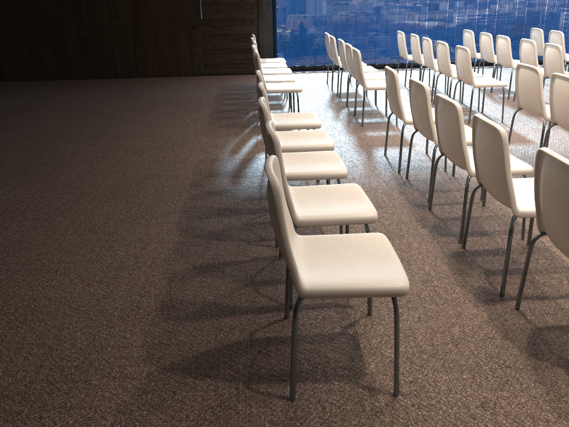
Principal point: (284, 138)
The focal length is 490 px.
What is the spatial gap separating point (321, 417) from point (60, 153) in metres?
4.10

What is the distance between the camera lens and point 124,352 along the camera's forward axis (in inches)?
86.2

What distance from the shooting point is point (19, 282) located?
8.99 ft

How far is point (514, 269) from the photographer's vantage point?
2.79 metres

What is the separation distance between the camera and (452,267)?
9.25 ft

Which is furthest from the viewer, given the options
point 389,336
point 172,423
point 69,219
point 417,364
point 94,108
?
point 94,108

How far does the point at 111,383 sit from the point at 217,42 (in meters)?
7.98

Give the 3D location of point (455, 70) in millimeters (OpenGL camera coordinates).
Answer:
(2361, 927, -6708)

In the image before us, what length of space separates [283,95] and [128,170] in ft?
11.9

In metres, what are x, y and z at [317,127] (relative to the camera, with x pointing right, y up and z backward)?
(0.28, 0.09, -4.13)

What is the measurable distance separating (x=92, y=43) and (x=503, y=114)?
23.9 ft

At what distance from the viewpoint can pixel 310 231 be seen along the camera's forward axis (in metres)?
3.28

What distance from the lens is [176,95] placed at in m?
7.79

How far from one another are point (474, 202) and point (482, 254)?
0.79 m

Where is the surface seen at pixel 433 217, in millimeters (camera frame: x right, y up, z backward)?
(1050, -561, -3439)

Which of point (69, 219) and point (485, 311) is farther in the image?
point (69, 219)

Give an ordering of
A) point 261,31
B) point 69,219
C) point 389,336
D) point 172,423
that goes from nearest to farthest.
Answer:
point 172,423 < point 389,336 < point 69,219 < point 261,31

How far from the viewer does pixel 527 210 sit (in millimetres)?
2453

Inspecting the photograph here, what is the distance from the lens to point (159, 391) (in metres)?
1.97

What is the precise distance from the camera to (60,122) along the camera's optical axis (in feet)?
20.4

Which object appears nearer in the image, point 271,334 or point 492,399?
point 492,399

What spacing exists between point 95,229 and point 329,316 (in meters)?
1.81

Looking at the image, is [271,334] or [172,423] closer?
[172,423]
